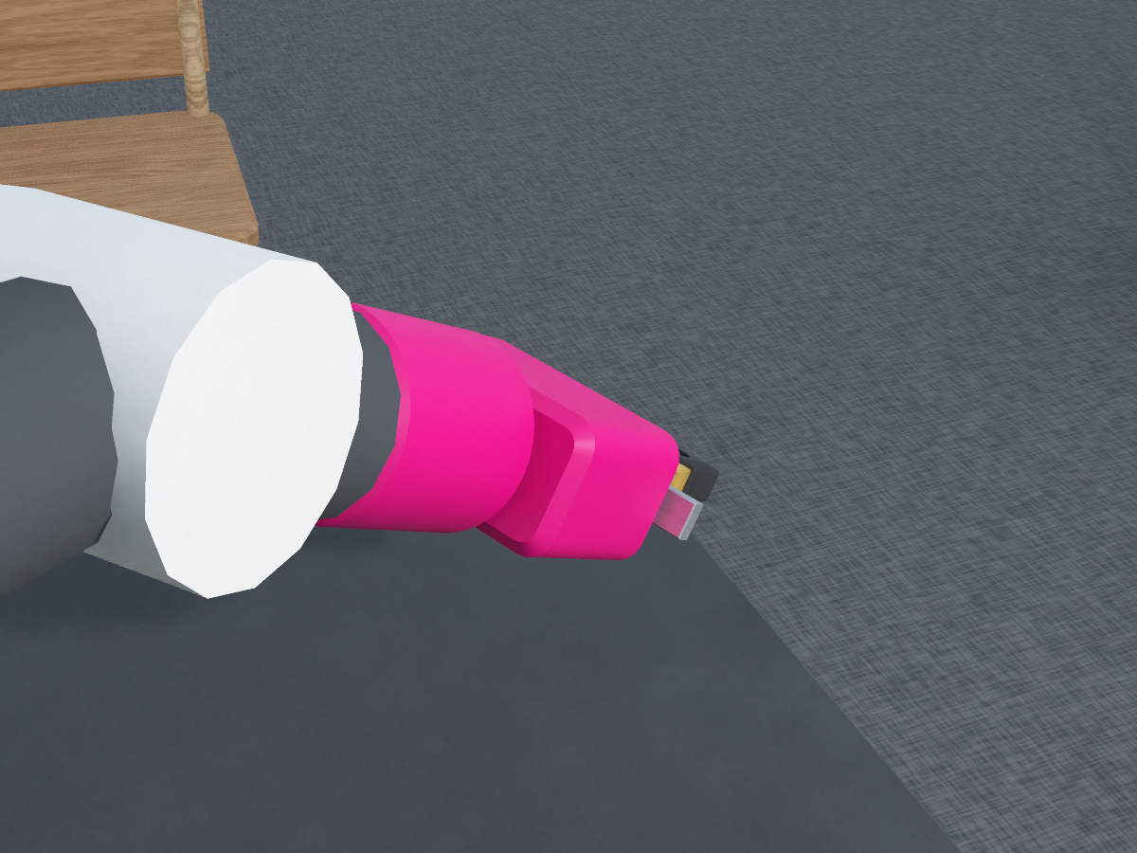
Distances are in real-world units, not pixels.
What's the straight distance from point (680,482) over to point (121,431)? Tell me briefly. It's about 11.4 inches.
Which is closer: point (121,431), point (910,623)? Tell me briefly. That's point (121,431).
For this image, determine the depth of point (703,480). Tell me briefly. Maybe 23.8 inches.
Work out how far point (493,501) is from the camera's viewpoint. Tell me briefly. Close to 19.0 inches.
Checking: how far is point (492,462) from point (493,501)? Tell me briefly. Around 0.7 inches, point to point.
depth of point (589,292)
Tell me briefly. Point (589,292) sits about 108.5 inches away.
